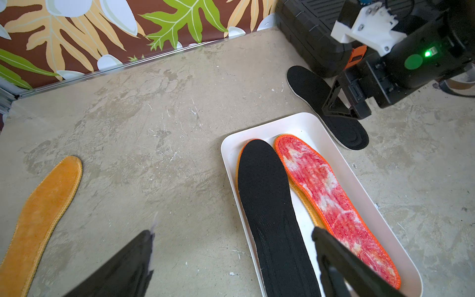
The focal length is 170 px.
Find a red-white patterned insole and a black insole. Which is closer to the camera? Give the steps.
Red-white patterned insole: at (309, 169), depth ≈ 28.4 cm
Black insole: at (289, 277), depth ≈ 21.6 cm
Comparison: 21.6 < 28.4
Closer: black insole
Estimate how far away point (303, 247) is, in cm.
22.8
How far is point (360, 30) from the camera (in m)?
0.230
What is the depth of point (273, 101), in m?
0.383
